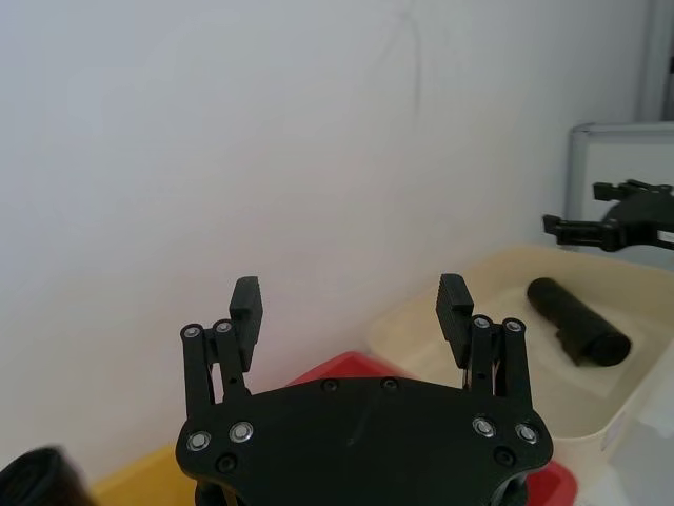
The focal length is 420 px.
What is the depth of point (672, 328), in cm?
53.7
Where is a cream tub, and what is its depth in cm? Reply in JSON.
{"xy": [495, 276], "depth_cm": 70.4}
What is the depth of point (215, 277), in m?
0.407
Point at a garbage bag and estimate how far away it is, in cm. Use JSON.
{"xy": [577, 323], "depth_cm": 54.7}
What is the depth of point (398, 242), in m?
0.580
